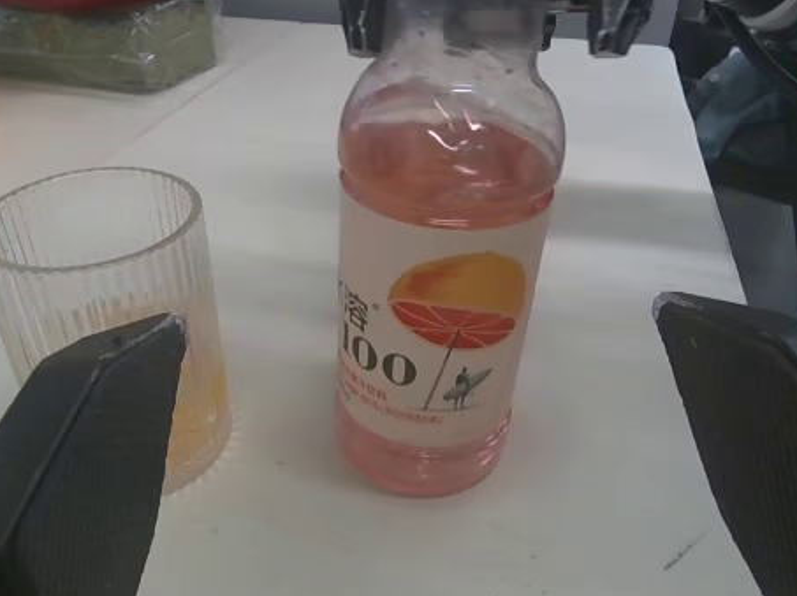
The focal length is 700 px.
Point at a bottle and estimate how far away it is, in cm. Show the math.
Location: (451, 130)
Edge pixels: (342, 167), (560, 169)
Size in the image = sqrt((560 - 342)**2 + (169 - 167)**2) = 218 px
Physical size ~ 5.9 cm
Distance from the camera = focal length * physical size / size in the image = 700 * 5.9 / 218 = 18.9 cm
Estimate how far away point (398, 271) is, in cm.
19.2
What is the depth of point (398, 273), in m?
0.192
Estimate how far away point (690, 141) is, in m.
0.495
